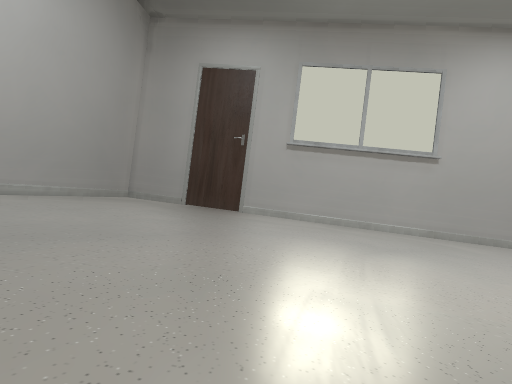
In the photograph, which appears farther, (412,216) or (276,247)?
(412,216)

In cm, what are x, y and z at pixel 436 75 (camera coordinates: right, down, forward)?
(229.2, -148.0, 363.3)

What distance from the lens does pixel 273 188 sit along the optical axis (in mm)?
3910

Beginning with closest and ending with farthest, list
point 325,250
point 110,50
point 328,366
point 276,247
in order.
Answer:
point 328,366 < point 276,247 < point 325,250 < point 110,50

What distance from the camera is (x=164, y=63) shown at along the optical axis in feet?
13.781

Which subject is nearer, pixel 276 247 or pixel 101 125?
pixel 276 247

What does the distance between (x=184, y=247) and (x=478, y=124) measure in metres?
3.996

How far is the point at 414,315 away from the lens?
0.759 meters

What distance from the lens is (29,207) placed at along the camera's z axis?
1.887 metres

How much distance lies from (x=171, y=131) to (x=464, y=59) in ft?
13.026

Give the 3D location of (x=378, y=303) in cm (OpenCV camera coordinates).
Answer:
(35.1, 32.0, 82.1)

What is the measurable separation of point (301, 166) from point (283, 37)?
1.807m

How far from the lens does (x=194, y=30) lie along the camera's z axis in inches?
163.24

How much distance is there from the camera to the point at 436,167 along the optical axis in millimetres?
3613

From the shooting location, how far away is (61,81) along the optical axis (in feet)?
9.468

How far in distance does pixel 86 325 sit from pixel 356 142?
3.736 meters

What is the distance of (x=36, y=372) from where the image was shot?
0.374 metres

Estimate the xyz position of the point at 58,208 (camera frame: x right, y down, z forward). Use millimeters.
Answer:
(-1392, 116, 2017)

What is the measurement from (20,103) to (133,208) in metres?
1.317

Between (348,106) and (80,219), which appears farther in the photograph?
(348,106)

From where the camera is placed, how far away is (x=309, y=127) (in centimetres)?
385.0

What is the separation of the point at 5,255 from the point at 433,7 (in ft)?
14.564

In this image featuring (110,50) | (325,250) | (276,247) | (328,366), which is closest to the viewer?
(328,366)
